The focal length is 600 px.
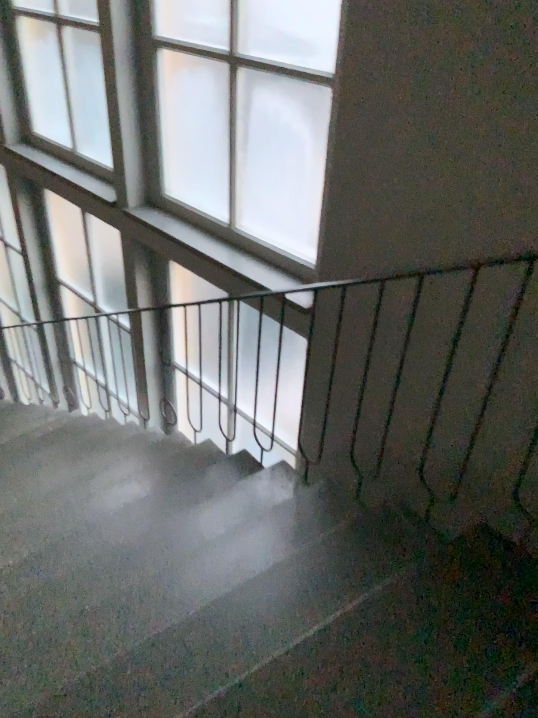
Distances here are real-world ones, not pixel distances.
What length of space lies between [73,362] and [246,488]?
8.75 ft

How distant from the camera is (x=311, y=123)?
258 cm

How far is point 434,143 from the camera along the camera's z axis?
76.5 inches

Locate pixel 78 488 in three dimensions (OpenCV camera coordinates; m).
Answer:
(-0.97, 0.70, 3.06)

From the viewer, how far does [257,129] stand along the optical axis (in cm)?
284

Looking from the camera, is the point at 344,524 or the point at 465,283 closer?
the point at 344,524

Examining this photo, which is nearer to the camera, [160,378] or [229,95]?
[229,95]

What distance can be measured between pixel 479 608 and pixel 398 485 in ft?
3.72

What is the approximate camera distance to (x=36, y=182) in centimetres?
438

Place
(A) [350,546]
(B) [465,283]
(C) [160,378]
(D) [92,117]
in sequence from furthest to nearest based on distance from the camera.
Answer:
1. (D) [92,117]
2. (C) [160,378]
3. (B) [465,283]
4. (A) [350,546]

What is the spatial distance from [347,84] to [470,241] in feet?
2.28

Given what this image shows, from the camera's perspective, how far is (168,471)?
302 cm

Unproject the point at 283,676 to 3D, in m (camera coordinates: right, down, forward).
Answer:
(0.03, 0.73, 1.35)

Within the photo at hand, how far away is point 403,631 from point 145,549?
1.08m

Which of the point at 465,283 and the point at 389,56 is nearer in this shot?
the point at 389,56

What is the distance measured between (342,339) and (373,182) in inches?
27.5

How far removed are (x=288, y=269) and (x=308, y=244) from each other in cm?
20

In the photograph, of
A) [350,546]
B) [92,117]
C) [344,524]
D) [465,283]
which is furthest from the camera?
[92,117]

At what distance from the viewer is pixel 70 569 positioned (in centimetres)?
217

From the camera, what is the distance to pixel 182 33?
9.58ft

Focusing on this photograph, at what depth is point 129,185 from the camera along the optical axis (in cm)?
356

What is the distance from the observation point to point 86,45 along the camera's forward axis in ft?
12.4

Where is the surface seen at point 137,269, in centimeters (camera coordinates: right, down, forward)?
(-86, -54, 395)
